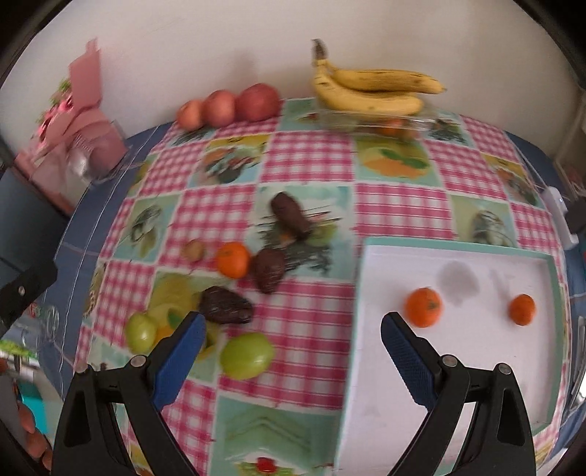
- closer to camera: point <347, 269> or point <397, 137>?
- point <347, 269>
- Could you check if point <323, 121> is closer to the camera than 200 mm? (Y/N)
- N
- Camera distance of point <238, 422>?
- ~168 mm
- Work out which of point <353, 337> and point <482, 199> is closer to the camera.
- point <353, 337>
